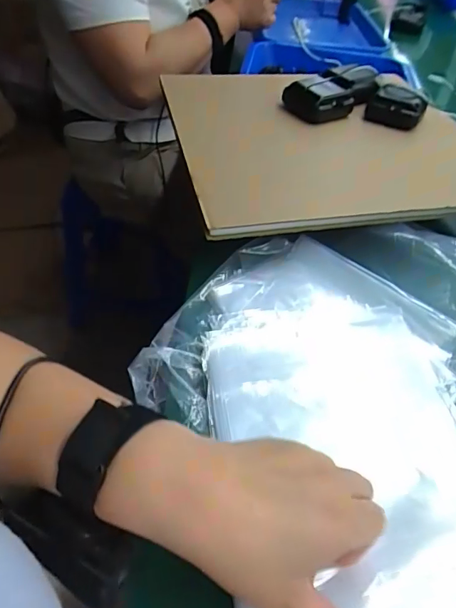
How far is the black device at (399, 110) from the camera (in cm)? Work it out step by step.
Edges: (369, 99), (424, 115)
Physical size ~ 7.4 cm
Size in pixels = sqrt((424 - 369)**2 + (115 - 99)**2) = 57 px
Focal length ~ 450 px
Distance = focal length * physical size / size in pixels = 450 * 7.4 / 57 = 58.4 cm
